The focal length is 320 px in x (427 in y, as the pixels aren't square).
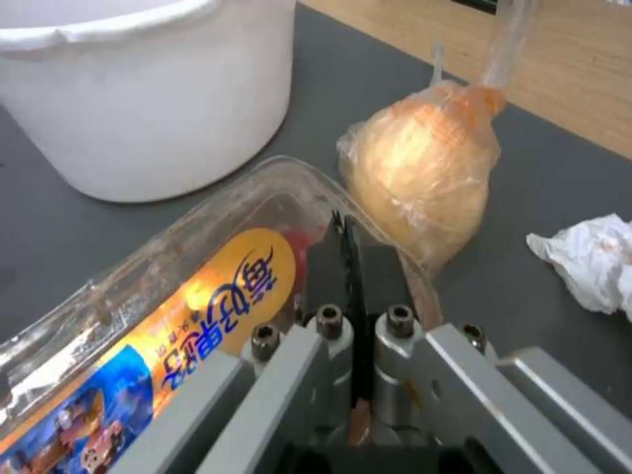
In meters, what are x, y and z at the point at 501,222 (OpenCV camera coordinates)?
(0.113, -0.006, 0.194)

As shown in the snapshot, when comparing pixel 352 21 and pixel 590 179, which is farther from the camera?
pixel 352 21

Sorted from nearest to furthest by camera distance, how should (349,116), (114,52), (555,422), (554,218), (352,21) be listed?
(555,422)
(114,52)
(554,218)
(349,116)
(352,21)

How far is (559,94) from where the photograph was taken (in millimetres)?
276

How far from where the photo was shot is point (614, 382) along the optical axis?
0.461ft

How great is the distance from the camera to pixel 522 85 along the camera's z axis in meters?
0.29

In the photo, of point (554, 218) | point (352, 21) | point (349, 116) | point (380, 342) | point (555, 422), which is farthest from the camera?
point (352, 21)

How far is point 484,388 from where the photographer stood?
6.3 centimetres

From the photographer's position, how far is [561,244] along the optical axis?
0.17 meters

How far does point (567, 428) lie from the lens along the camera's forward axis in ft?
0.20

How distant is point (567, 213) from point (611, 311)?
0.202 ft

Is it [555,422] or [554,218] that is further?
[554,218]

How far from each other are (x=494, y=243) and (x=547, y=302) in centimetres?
3.5

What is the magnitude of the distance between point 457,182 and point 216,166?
15.2 centimetres

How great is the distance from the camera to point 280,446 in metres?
0.06

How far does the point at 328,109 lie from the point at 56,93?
7.24 inches

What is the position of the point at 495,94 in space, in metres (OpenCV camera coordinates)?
(0.096, -0.057, 0.170)

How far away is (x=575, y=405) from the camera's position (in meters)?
0.06

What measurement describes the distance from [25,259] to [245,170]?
0.455 feet

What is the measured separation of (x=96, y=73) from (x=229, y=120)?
2.85 inches

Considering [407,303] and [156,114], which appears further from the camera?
[156,114]

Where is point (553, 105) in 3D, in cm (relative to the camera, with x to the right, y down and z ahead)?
(20.1, -8.3, 26.8)

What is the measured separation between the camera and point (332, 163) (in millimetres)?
235
